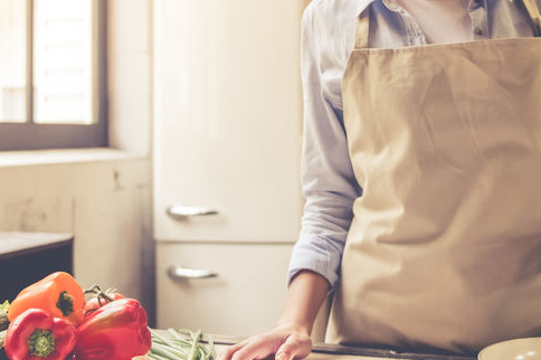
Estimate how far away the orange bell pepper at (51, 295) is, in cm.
104.0
